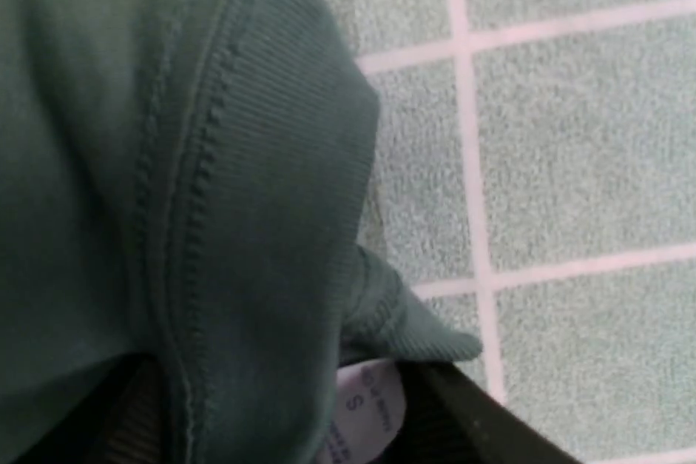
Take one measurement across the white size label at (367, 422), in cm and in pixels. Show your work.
Actual size ~ 1.1 cm
Opposite edges: (334, 415), (399, 430)
Size in the image = sqrt((399 - 334)**2 + (430 - 415)**2) = 67 px
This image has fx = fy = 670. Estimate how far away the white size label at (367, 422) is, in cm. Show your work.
Depth = focal length * actual size / size in the image = 670 * 1.1 / 67 = 11.0 cm
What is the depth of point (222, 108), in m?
0.109
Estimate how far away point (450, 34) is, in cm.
13.2
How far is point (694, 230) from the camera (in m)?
0.141
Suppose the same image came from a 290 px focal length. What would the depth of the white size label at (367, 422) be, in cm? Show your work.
Depth = focal length * actual size / size in the image = 290 * 1.1 / 67 = 4.8 cm
